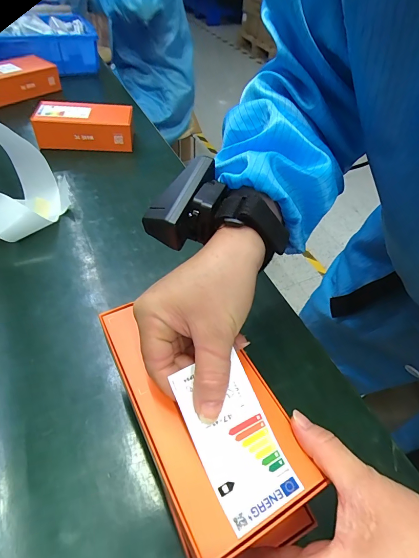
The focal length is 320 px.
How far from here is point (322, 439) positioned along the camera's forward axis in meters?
0.20

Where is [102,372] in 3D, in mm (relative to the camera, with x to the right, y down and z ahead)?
(-116, 102, 345)

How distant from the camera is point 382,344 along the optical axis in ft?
1.37

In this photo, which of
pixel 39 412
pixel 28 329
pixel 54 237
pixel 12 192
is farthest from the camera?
pixel 12 192

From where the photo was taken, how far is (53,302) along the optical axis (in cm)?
40.5

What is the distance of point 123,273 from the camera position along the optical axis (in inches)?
17.19

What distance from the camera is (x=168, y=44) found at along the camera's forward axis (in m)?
1.06

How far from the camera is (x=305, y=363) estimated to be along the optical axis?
0.37 m

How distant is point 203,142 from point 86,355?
2.21 meters

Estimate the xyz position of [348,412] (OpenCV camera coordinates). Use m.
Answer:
(0.146, 0.141, 0.336)

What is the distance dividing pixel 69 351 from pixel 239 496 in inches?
9.89

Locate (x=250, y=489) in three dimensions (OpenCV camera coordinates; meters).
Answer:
(0.024, 0.125, 0.188)

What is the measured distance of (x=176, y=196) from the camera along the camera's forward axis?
22.6 centimetres

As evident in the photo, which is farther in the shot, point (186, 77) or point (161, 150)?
point (186, 77)

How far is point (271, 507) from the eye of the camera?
182 mm

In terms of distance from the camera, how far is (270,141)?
0.23 meters

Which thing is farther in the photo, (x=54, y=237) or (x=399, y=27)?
(x=54, y=237)

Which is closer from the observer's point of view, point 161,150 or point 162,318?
point 162,318

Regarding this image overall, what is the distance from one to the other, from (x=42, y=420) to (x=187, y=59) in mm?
1287

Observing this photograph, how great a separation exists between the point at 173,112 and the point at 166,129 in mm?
72

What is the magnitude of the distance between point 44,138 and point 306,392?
67.1 cm

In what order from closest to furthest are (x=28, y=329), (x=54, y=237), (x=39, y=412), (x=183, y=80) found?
(x=39, y=412) < (x=28, y=329) < (x=54, y=237) < (x=183, y=80)

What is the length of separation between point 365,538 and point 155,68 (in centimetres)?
136.5
